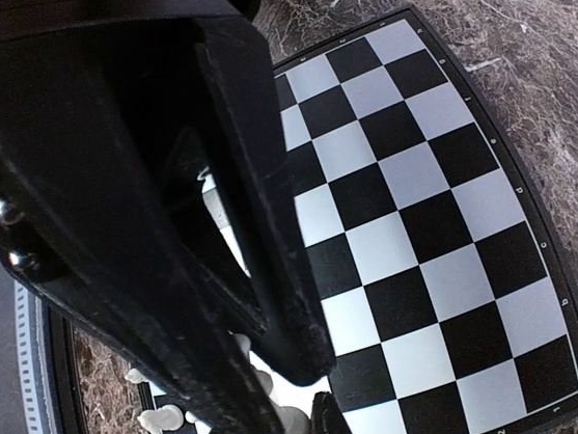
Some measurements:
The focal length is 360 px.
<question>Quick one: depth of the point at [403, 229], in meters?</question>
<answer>0.183m</answer>
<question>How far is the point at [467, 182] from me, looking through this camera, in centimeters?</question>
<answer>17.5cm</answer>
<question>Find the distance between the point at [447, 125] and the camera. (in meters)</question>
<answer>0.188m</answer>
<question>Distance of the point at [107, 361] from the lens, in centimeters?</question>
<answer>25.7cm</answer>
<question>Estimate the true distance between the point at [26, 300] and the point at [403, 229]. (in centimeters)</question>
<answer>39.6cm</answer>
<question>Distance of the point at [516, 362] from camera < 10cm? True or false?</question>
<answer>false</answer>
